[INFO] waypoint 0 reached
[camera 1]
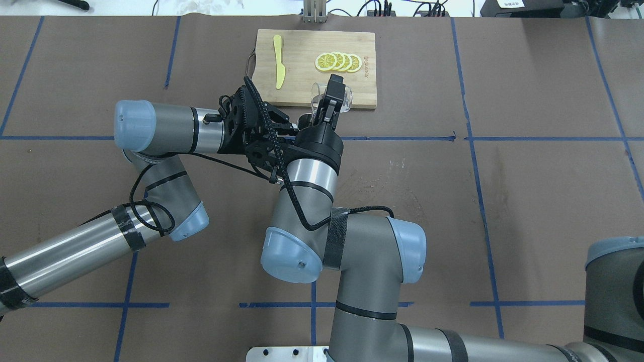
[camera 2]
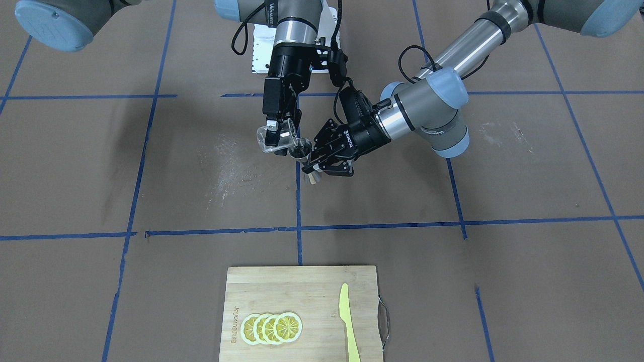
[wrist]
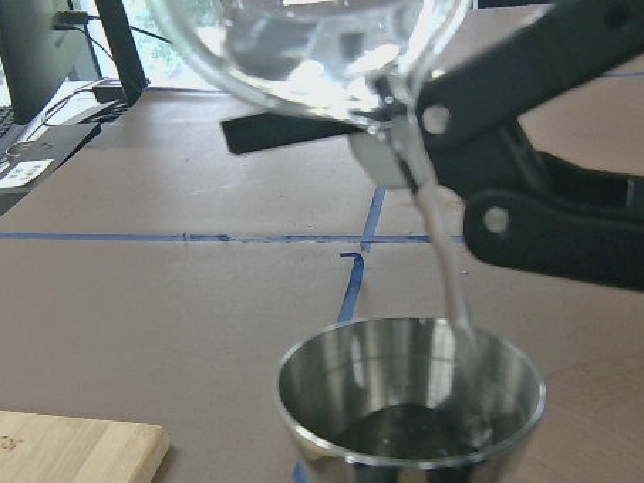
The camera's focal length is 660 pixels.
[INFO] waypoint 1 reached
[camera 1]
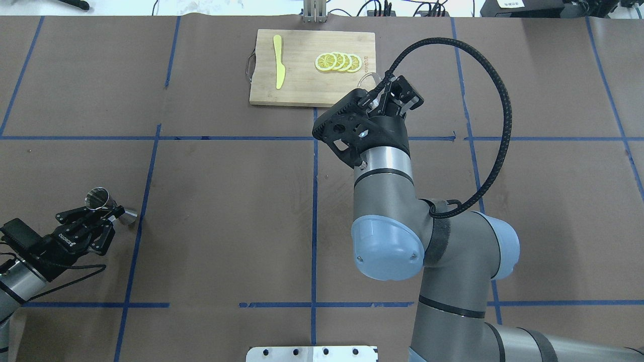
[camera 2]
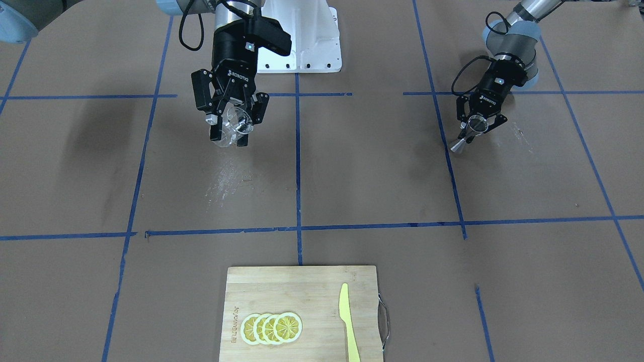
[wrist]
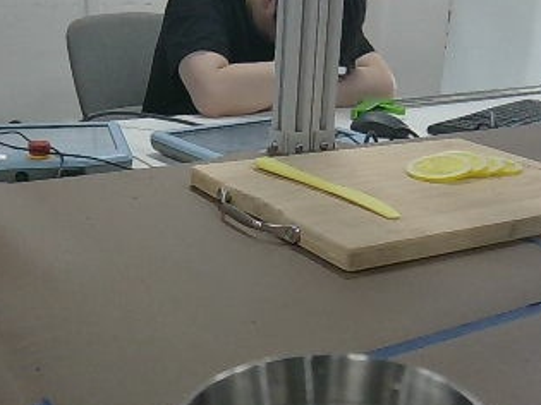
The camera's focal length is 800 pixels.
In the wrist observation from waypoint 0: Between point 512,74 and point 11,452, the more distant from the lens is point 11,452.
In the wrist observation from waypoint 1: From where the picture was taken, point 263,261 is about 0.552 m away.
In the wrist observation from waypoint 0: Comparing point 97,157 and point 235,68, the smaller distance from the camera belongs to point 235,68.
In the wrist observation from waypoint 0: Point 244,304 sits 0.527 m from the camera.
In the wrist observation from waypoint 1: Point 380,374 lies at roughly 0.230 m from the camera.
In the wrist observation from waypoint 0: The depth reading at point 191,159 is 0.783 m.
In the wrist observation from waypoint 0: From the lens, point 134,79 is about 1.089 m away.
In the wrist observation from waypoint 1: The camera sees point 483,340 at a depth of 0.448 m.
